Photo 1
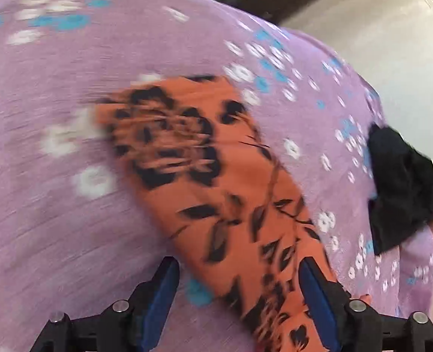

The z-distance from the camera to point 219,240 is 130 mm.
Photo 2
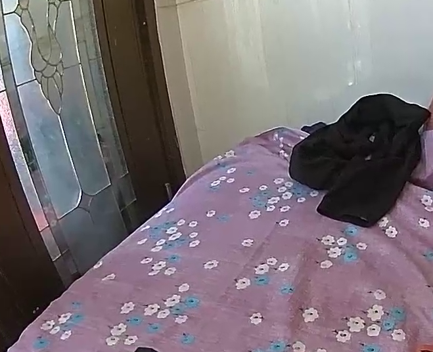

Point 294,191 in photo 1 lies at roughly 179 mm from the camera.
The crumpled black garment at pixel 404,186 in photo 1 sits 362 mm from the camera.
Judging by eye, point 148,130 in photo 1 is 130 mm from the camera.
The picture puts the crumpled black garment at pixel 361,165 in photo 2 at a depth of 752 mm.
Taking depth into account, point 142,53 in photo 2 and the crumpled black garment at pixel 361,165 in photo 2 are 843 mm apart.
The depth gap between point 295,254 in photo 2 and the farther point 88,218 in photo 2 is 511 mm.
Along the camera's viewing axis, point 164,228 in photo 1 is 122 mm out.
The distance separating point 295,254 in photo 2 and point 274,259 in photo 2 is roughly 37 mm.
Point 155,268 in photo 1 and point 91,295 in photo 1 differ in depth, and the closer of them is point 91,295 in photo 1.
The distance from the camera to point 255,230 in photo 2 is 751 mm.
